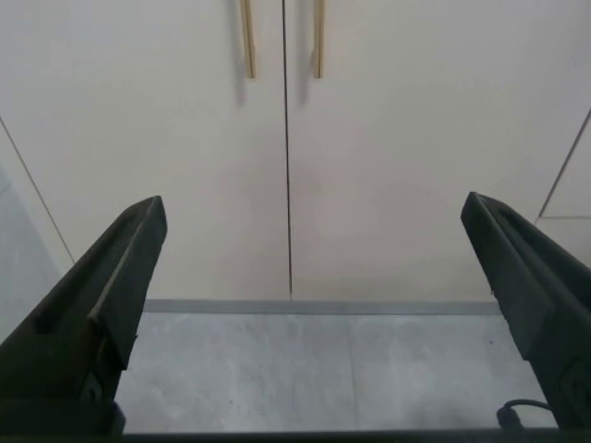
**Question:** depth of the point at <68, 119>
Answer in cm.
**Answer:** 54.2 centimetres

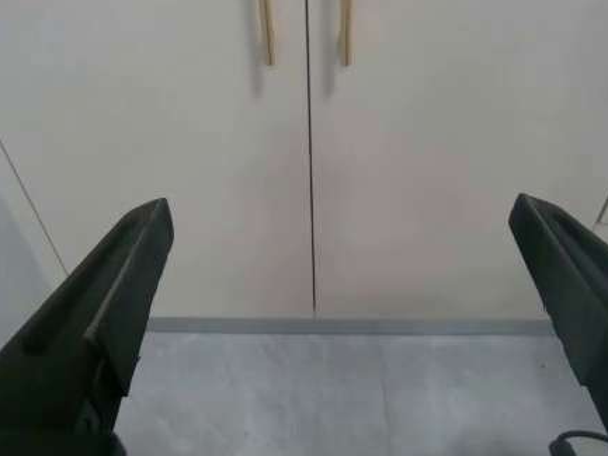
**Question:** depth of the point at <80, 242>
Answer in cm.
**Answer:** 68.5 centimetres

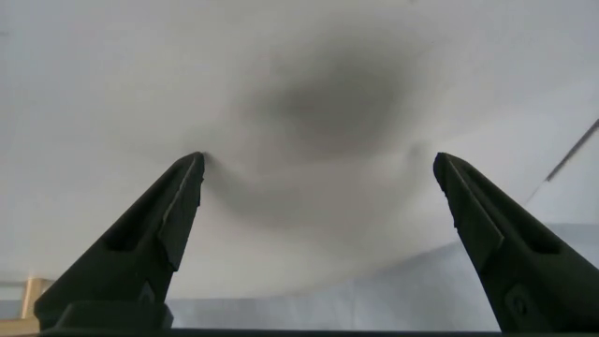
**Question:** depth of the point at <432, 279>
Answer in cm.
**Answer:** 60.5 centimetres

